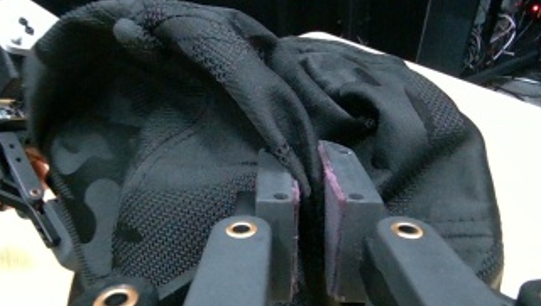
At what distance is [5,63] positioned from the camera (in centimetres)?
21.3

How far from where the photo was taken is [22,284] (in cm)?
30.6

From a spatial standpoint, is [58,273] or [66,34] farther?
[58,273]

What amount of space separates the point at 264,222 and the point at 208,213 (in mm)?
27

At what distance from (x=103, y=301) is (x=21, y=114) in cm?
22.1

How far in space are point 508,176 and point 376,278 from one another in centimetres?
35.2

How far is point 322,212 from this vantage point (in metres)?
0.093

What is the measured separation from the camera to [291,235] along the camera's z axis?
3.09 inches

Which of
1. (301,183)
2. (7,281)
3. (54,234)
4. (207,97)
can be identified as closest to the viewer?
(301,183)

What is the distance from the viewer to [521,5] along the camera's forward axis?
149.7 cm

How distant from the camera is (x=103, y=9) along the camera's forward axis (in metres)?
0.114

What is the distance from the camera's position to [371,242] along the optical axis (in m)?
0.072

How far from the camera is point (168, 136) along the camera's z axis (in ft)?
0.372

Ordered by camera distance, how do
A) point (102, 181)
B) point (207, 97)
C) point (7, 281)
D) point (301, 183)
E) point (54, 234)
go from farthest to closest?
1. point (7, 281)
2. point (54, 234)
3. point (102, 181)
4. point (207, 97)
5. point (301, 183)

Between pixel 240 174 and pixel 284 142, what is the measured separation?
15mm

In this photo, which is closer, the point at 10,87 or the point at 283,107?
the point at 283,107

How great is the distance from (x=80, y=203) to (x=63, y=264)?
0.270 feet

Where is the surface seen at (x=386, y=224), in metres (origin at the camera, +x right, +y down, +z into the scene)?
(0.023, 0.014, 0.071)

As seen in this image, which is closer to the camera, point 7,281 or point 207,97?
point 207,97

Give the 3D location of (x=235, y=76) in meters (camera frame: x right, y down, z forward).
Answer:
(-0.009, -0.020, 0.099)

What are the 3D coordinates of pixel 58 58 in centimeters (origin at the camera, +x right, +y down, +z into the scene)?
(-7.4, -3.3, 12.8)

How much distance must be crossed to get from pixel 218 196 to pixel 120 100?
6.7 cm

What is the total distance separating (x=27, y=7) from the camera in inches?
8.91
